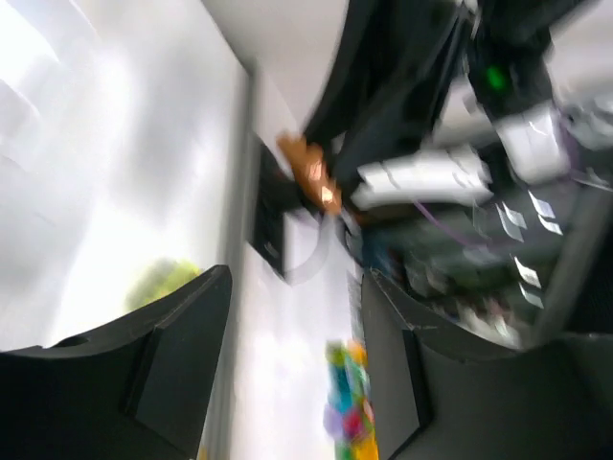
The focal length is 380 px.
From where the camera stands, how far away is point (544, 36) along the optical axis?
0.289 m

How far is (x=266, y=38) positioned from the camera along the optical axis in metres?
0.658

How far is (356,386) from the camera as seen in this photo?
0.679 meters

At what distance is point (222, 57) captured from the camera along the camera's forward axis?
21.83 inches

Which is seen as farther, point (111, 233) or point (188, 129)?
point (188, 129)

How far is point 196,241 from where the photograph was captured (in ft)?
1.300

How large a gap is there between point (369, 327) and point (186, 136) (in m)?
0.362

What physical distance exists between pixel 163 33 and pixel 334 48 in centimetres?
35.3

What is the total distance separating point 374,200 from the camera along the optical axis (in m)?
0.535

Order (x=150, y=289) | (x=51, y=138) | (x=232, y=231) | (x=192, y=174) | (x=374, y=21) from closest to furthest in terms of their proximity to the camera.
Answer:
(x=374, y=21)
(x=51, y=138)
(x=150, y=289)
(x=192, y=174)
(x=232, y=231)

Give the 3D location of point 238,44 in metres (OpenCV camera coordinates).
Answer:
(-0.120, -0.336, 0.665)

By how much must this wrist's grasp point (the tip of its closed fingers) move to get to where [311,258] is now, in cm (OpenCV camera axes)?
(1.6, 3.1, 58.0)

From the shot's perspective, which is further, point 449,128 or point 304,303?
point 449,128

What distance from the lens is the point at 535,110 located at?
1.092 ft

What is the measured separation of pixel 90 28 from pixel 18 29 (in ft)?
0.243

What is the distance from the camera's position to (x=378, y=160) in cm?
26.0

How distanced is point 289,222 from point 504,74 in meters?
0.409

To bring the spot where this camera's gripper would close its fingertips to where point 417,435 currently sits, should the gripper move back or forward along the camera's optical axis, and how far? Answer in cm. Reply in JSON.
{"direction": "back", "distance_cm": 7.8}

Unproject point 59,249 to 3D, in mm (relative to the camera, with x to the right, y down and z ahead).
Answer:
(-164, 11, 248)

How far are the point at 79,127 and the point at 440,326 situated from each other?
0.301 metres

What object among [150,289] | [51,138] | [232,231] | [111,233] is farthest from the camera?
[232,231]

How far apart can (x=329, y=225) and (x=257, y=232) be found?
1.340ft

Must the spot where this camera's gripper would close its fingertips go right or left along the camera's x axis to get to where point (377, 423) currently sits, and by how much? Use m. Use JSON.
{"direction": "right", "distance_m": 0.027}

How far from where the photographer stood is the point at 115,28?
346mm

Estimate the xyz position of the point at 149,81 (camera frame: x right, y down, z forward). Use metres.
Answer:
(-0.159, -0.154, 0.378)

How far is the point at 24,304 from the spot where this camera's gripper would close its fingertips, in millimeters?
176

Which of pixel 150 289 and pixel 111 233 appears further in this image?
pixel 150 289
